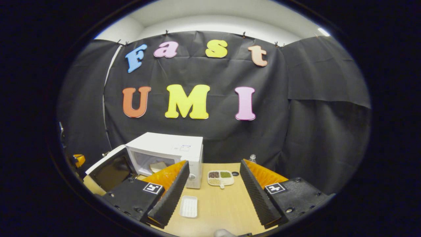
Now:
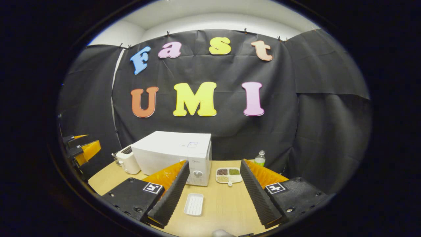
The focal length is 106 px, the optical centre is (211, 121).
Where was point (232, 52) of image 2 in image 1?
[227, 56]
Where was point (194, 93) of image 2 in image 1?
[187, 95]
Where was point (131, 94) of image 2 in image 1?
[122, 92]
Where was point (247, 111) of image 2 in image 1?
[238, 115]
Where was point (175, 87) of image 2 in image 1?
[168, 87]
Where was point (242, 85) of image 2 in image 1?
[236, 89]
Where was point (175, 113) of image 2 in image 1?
[166, 114]
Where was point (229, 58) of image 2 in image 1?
[225, 61]
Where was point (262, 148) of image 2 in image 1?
[253, 152]
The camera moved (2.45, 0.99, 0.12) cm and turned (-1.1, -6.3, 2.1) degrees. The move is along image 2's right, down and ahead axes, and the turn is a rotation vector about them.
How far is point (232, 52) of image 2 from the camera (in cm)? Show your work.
In image 1: (227, 56)
Lens distortion: too large to triangulate
Estimated depth ≈ 70.1 cm
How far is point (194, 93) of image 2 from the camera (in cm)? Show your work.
In image 1: (187, 95)
Lens distortion: too large to triangulate
Estimated depth ≈ 80.2 cm
